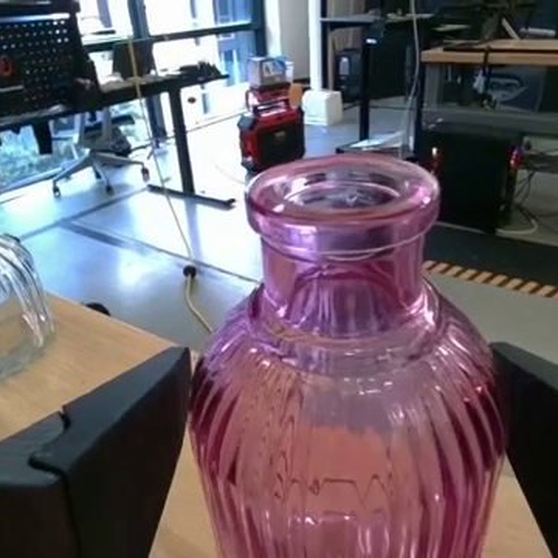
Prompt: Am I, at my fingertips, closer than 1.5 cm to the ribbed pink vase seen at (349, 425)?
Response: nope

